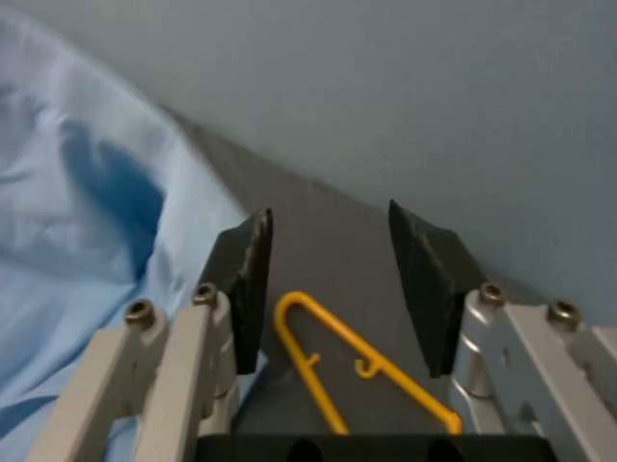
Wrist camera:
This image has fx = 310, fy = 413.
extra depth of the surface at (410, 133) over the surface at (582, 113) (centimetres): 10.4
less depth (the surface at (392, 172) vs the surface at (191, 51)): surface at (392, 172)
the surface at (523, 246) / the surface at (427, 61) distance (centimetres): 24.8
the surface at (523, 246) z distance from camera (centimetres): 45.5
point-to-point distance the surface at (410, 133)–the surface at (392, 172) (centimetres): 5.8
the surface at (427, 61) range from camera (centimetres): 40.8
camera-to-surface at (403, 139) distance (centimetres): 46.9
